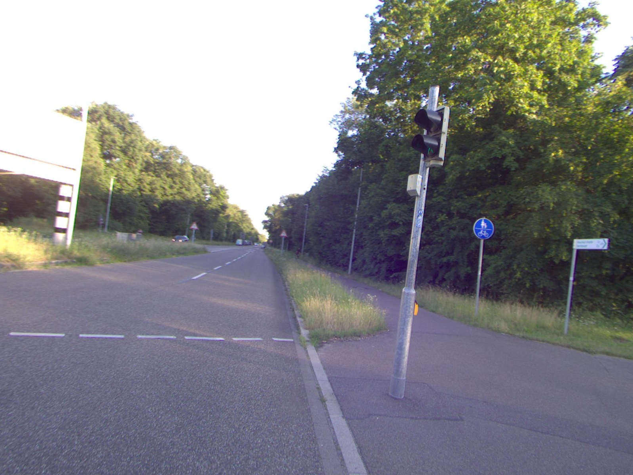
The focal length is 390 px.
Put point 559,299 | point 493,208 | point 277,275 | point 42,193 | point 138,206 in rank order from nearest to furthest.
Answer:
point 559,299 → point 493,208 → point 277,275 → point 42,193 → point 138,206

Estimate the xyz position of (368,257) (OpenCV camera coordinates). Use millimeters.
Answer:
(3308, 1195, 24628)

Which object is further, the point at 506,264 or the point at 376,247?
the point at 376,247

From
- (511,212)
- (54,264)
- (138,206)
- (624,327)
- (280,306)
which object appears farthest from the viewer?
(138,206)

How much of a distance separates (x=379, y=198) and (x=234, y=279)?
9.60 m

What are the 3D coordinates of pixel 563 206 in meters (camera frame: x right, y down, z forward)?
(8.75, -1.04, 13.59)

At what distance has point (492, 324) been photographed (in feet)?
34.0

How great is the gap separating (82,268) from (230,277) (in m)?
6.07

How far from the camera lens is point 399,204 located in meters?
24.8

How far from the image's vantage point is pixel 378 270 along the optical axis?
24.1 metres

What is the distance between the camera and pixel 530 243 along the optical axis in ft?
48.8

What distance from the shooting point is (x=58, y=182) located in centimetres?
1347

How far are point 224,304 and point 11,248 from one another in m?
6.95

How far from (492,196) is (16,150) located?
18129mm

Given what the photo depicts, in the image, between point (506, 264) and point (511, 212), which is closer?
point (506, 264)

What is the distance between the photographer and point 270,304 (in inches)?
416

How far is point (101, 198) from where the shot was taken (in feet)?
185

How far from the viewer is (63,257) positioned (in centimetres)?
1253

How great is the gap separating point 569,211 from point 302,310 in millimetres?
10320

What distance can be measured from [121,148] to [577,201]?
74.0m

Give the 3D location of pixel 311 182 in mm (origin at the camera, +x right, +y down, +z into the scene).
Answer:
(-738, -9100, 68128)

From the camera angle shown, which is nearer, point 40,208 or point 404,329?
point 404,329

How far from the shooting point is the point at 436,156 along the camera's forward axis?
167 inches
